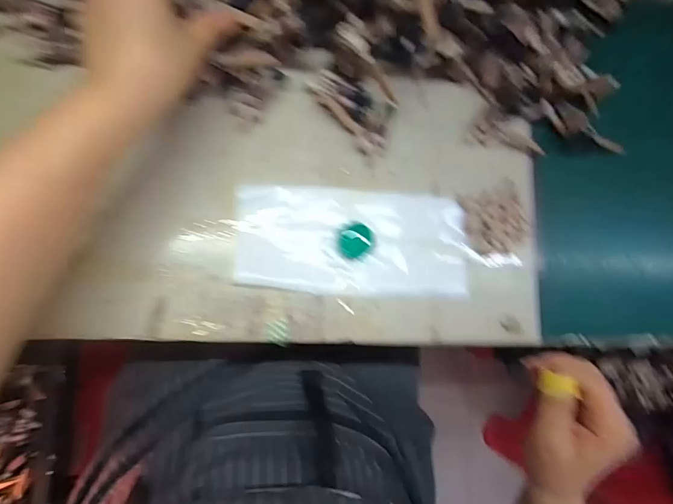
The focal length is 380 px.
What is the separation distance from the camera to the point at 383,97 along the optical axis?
36.1 cm

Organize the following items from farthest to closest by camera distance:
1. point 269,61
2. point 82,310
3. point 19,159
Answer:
point 269,61
point 82,310
point 19,159

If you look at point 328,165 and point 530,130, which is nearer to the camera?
point 328,165

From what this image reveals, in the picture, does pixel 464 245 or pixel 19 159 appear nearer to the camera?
pixel 19 159

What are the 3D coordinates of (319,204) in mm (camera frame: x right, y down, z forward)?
(-15, -44, 348)

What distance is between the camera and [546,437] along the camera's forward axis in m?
0.293

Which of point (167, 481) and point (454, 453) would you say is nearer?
point (167, 481)

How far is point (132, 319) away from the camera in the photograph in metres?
0.311

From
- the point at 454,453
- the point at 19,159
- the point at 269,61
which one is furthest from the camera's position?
the point at 454,453

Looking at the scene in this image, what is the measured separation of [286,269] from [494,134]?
24.4cm

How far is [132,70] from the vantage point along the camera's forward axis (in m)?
0.236

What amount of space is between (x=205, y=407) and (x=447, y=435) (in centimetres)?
80.1

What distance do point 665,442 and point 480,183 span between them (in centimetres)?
57.0

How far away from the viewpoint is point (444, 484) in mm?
965

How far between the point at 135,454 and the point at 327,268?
0.923 ft

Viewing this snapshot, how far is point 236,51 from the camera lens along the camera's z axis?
0.325 meters

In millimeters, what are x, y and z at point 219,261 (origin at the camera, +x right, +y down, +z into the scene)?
(-102, 9, 330)

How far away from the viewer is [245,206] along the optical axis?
1.108 feet

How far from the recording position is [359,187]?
0.357 meters

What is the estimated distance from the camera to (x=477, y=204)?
36.6 centimetres

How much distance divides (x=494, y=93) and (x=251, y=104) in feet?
0.785

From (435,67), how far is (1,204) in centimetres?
34.4

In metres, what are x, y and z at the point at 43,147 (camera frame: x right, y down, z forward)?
(-0.162, -0.058, 0.209)
